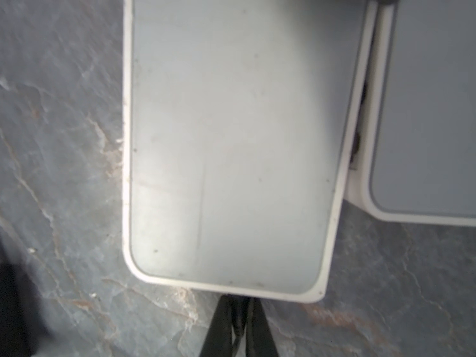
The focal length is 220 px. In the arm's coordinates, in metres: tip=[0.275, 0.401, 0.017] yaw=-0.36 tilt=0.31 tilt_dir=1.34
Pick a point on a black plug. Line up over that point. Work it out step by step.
Black plug: at (237, 323)
Where the gripper would land: (234, 299)
Gap right in the image ≈ 0.002 m
Gap up in the image ≈ 0.008 m, ignoring height (the point only appears below the landing spot because of the viewpoint)
Image right, in the arm's axes = (cos(yaw), sin(yaw)) = (cos(-0.36), sin(-0.36)) = (0.936, -0.352)
Image up, in the arm's axes = (-sin(yaw), cos(yaw)) = (0.352, 0.936)
Move = gap right × image right + gap up × image up = 0.002 × (0.936, -0.352) + 0.008 × (0.352, 0.936) = (0.005, 0.007) m
Goal = tip + move = (0.275, 0.401) + (0.005, 0.007) = (0.280, 0.408) m
Distance to move = √(0.005² + 0.007²) = 0.009 m
Lined up before the move (within 0.02 m)? 0.009 < 0.02, so yes
